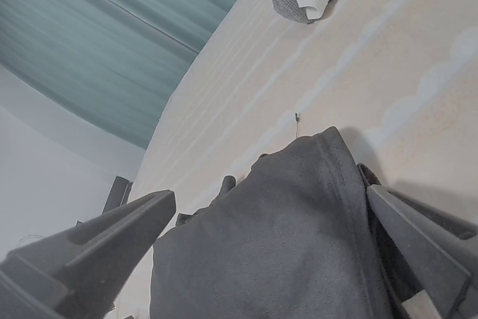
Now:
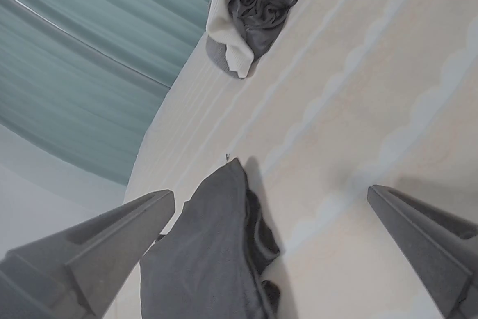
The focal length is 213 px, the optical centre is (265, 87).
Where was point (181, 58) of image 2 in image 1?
[213, 22]
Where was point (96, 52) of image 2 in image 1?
[125, 12]
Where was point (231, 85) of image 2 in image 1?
[294, 30]
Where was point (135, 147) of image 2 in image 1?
[159, 111]
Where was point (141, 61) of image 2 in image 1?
[170, 23]
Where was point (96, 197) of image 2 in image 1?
[115, 159]
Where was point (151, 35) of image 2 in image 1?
out of view
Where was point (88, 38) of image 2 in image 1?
out of view
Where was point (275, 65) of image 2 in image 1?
out of view
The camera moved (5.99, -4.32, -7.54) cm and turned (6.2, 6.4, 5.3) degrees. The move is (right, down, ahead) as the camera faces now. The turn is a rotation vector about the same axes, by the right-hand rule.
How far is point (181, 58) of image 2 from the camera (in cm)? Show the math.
In image 1: (213, 22)
Lens distortion: small
Corrected for the turn = (213, 22) rotated by (-6.2, -6.4, -5.3) degrees = (184, 51)
Parallax in y = 51 - 58 = -7 px, too small to triangulate
Estimated depth ≈ 166.1 cm
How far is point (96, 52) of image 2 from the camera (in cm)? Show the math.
In image 1: (125, 12)
Lens distortion: too large to triangulate
Estimated depth ≈ 145.1 cm
